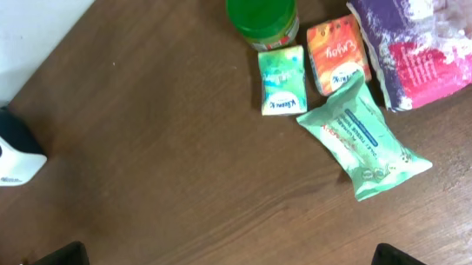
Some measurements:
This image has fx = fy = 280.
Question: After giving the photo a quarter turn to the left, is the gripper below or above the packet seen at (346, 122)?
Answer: Below

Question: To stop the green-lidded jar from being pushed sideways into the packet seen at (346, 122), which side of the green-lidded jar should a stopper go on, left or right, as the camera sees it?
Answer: Right

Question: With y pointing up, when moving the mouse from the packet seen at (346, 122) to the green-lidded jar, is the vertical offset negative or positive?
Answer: Positive

